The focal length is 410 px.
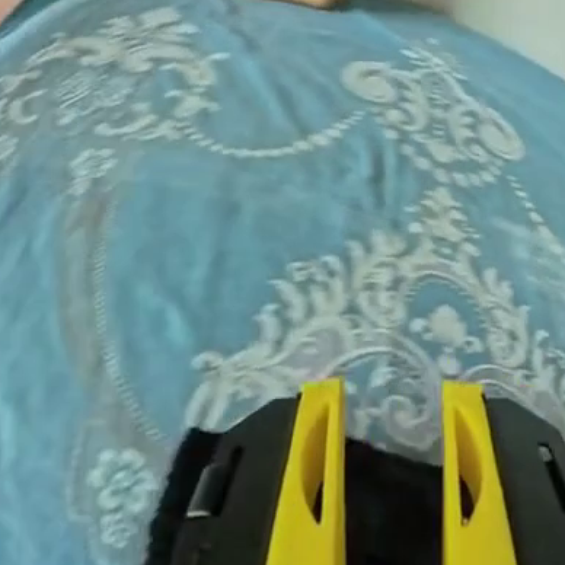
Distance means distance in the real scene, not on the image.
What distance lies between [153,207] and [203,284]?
0.396 ft

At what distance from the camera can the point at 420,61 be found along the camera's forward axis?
2.433 ft

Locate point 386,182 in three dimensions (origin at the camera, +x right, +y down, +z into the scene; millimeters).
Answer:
(132, -137, 542)

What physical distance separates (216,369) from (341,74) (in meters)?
0.539

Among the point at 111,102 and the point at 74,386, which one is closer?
the point at 74,386

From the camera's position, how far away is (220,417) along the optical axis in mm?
353

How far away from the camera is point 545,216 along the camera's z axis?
573 millimetres

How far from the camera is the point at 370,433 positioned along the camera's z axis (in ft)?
1.176

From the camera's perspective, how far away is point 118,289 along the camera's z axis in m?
0.411

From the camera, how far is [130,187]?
0.485m

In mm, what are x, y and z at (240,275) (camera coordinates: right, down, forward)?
(-43, -8, 435)

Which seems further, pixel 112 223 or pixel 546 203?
pixel 546 203

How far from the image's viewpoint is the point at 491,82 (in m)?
0.761

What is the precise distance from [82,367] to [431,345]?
0.353 m

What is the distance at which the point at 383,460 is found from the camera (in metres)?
0.298

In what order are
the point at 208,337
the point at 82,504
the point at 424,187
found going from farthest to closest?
1. the point at 424,187
2. the point at 208,337
3. the point at 82,504

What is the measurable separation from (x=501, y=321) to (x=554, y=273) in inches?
5.99

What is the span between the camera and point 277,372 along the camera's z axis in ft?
1.253

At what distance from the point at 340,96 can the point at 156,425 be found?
1.769 ft

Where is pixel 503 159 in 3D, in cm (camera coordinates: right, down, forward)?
(35.2, -22.8, 62.6)

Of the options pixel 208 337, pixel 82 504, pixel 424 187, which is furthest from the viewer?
pixel 424 187

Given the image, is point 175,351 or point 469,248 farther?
point 469,248

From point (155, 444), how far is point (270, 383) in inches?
4.62
